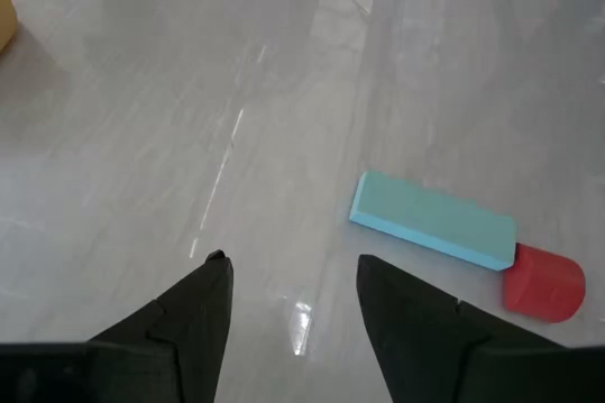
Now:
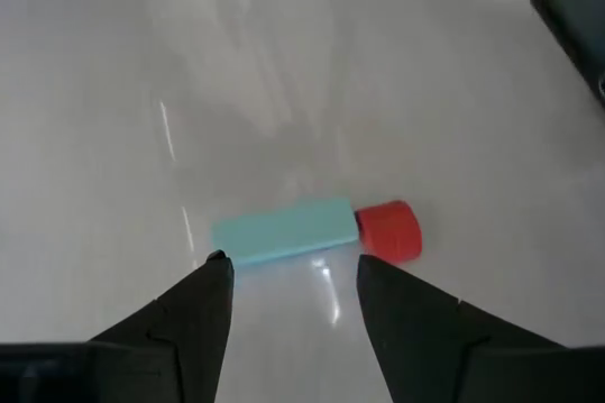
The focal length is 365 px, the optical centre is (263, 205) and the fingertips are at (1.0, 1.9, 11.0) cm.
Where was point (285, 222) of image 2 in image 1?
[439, 210]
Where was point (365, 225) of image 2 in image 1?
[524, 261]
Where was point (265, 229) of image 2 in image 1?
[416, 205]
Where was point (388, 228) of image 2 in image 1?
[549, 278]
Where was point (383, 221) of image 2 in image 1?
[545, 269]
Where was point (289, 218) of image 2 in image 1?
[445, 208]
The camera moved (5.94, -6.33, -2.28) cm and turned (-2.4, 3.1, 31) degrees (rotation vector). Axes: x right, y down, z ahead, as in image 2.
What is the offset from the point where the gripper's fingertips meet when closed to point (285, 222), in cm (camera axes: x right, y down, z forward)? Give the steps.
Same point in image 1: (439, 210)
Lens distortion: small
Without the rotation = (439, 210) rotated by (2.4, -3.1, -31) degrees = (391, 111)
Shift in y = 111 − 222 = -111 px
Pixels from centre = 111 − 205 = -94 px
Depth = (focal length × move down − pixels from centre × move ahead) / shift = (365 × (-6.33) − (-94) × (-2.28)) / (-111) = (-2310.45 − 214.32) / (-111) = -2524.77 / (-111) = 22.7 cm
Right of the camera = (x − centre x) × depth / focal length = (285 − 263) × 22.7 / 365 = 1.4 cm
Down from the camera = (y − centre y) × depth / focal length = (222 − 205) × 22.7 / 365 = 1.1 cm
Offset = (right, down, depth) − fingertips = (1.4, 1.1, 22.7) − (1.0, 1.9, 11.0) = (0.4, -0.8, 11.7) cm
Is that point where the fingertips would close? no
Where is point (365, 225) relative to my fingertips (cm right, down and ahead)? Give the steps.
Same point in image 1: (524, 261)
Lens distortion: small
Without the rotation = (524, 261) rotated by (2.4, -3.1, -31) degrees = (485, 112)
Shift in x = 485 − 365 = 120 px
Pixels from centre = 485 − 263 = 222 px
Depth = (focal length × move right − pixels from centre × move ahead) / shift = (365 × 5.94 − 222 × (-2.28)) / 120 = (2168.1 − (-506.16)) / 120 = 2674.26 / 120 = 22.3 cm
Right of the camera = (x − centre x) × depth / focal length = (365 − 263) × 22.3 / 365 = 6.2 cm
Down from the camera = (y − centre y) × depth / focal length = (225 − 205) × 22.3 / 365 = 1.2 cm
Offset = (right, down, depth) − fingertips = (6.2, 1.2, 22.3) − (1.0, 1.9, 11.0) = (5.2, -0.7, 11.3) cm
Is that point where the fingertips would close? no
